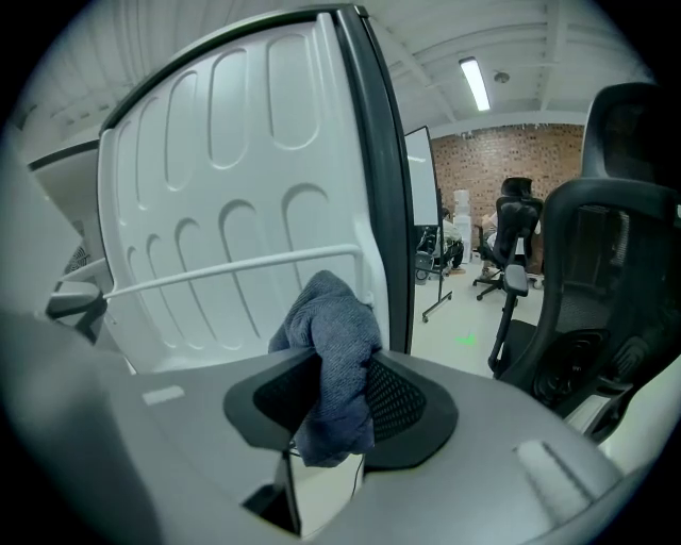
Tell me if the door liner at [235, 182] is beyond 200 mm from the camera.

no

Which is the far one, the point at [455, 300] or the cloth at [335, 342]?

The point at [455, 300] is deeper.

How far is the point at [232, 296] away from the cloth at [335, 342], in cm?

That's roughly 11.6 cm.

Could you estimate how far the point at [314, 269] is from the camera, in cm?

13.7 cm.

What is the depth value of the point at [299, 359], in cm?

It's 8.3 cm away.

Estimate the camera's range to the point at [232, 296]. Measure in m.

Around 0.137 m.

